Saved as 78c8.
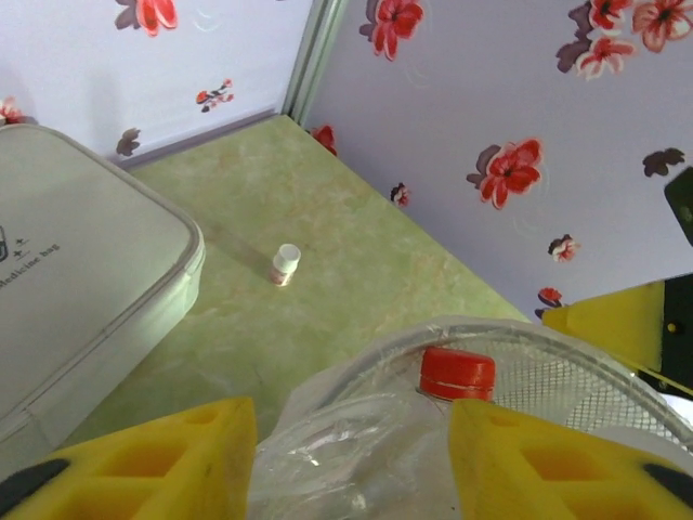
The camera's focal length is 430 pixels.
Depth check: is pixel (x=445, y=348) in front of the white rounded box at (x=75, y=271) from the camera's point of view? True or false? True.
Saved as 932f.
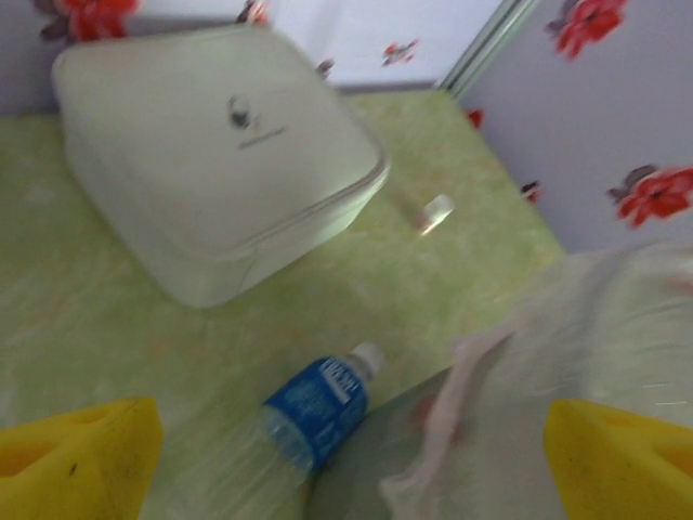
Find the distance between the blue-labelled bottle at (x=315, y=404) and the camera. 0.324 metres.
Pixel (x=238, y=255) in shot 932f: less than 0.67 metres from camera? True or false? True.
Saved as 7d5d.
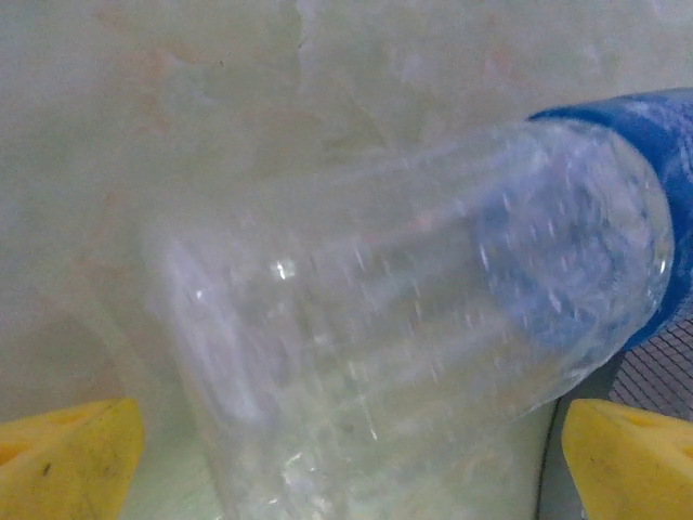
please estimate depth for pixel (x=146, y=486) 0.098 metres.
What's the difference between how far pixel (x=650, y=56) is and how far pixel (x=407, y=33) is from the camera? 0.053 metres.
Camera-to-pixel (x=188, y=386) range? 0.103 metres.
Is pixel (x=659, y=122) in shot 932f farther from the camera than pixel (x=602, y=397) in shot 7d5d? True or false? True.
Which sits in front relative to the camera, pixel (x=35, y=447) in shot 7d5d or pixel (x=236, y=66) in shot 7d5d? Pixel (x=35, y=447) in shot 7d5d.
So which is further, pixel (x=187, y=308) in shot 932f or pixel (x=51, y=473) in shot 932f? Pixel (x=187, y=308) in shot 932f.
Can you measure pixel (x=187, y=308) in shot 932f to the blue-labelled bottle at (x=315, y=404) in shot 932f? 0.146 metres.
